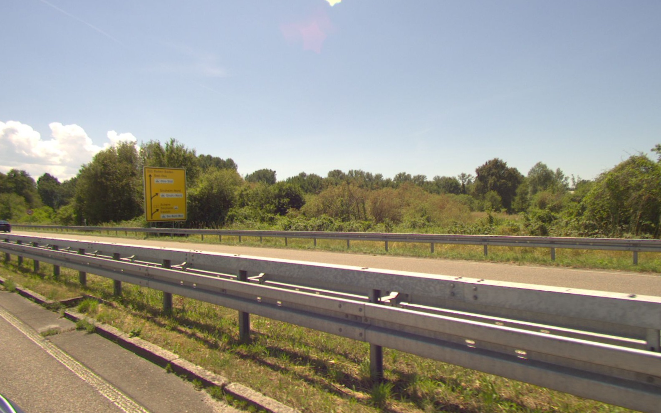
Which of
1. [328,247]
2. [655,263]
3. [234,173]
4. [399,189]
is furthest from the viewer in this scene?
[234,173]

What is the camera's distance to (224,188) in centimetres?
3528

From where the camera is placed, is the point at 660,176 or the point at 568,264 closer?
the point at 568,264

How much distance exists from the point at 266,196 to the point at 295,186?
118 inches

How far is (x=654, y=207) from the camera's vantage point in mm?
13300

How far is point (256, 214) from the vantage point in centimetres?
3363

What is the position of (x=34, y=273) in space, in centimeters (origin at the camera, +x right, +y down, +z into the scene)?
(-817, 182, 1181)

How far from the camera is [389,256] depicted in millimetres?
15156

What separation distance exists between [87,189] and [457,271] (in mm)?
48072

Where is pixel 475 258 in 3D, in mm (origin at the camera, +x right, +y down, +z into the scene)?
(4675, 1627, 13147)

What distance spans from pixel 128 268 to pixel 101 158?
2010 inches

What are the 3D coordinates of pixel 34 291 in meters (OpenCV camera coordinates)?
(-6.04, 1.69, 8.72)

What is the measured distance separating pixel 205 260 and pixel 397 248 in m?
7.76

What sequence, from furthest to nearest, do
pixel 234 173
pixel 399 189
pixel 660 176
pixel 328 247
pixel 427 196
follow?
1. pixel 234 173
2. pixel 399 189
3. pixel 427 196
4. pixel 328 247
5. pixel 660 176

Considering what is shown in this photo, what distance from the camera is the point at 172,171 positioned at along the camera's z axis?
4054 centimetres

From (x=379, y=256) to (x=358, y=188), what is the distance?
2017 centimetres

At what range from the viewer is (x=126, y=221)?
1830 inches

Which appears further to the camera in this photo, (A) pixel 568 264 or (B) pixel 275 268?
(B) pixel 275 268

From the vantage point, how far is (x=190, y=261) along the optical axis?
51.8ft

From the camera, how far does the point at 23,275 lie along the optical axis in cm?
1202

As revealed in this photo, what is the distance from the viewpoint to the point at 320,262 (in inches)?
563

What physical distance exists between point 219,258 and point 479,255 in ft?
32.8

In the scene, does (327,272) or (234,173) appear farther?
(234,173)
